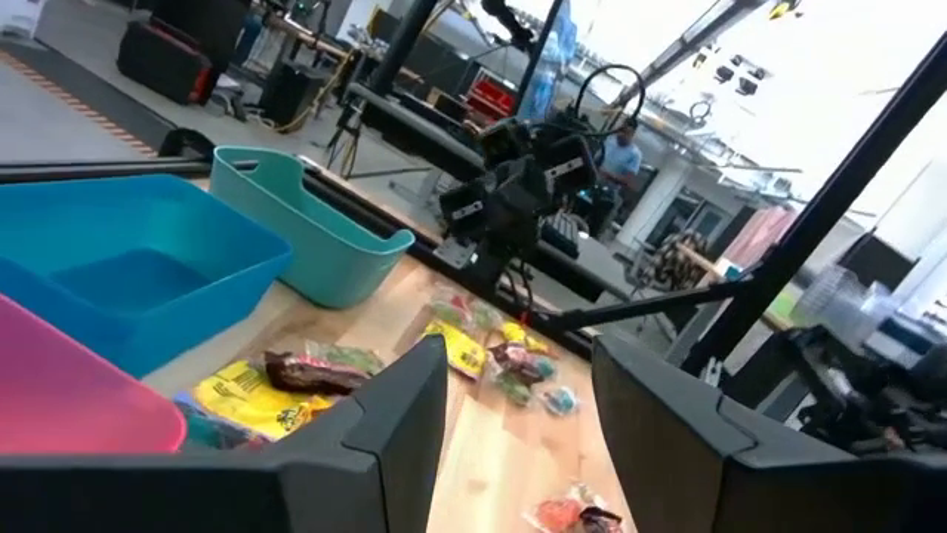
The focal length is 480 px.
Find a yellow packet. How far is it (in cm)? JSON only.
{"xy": [234, 394], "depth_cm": 30.5}
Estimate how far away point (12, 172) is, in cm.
37.4
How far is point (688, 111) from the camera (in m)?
4.184
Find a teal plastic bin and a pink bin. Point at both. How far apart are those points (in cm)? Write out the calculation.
Teal plastic bin: pixel (344, 258), depth ≈ 44.3 cm
Pink bin: pixel (77, 409), depth ≈ 20.8 cm
Difference in the image plane ≈ 8.9 cm
Depth difference = 44.3 − 20.8 = 23.5 cm
Straight-line distance = √(difference in the image plane² + depth difference²) = √(8.9² + 23.5²) = 25.1 cm
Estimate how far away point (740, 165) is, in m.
4.144
